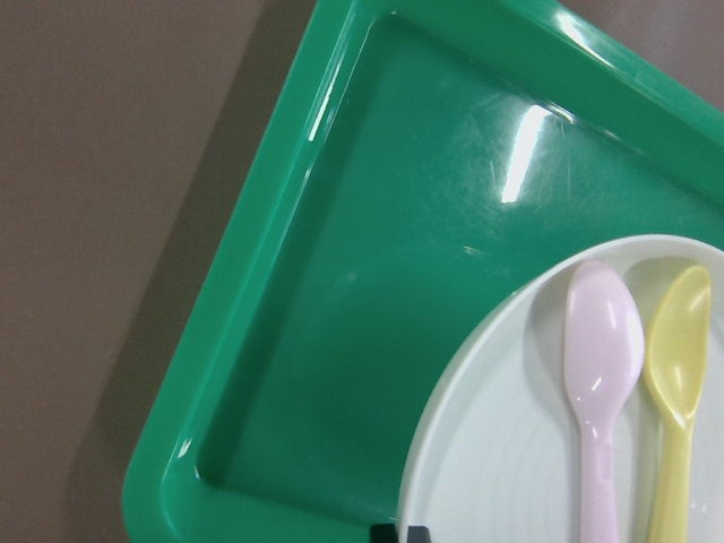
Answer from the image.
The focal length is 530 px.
Which is at less depth: the spot at pixel column 298, row 491 or the spot at pixel column 588, row 266?
A) the spot at pixel column 298, row 491
B) the spot at pixel column 588, row 266
B
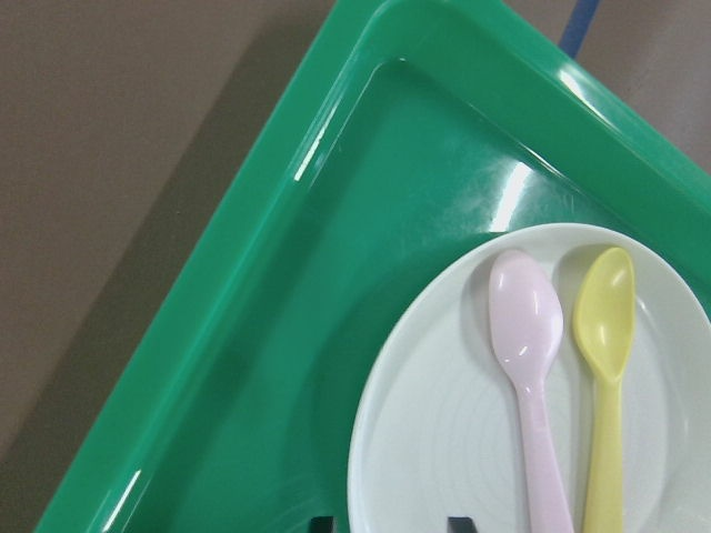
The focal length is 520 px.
Which is at less depth: the spot at pixel column 421, row 249 or the spot at pixel column 134, row 247?
A) the spot at pixel column 134, row 247
B) the spot at pixel column 421, row 249
A
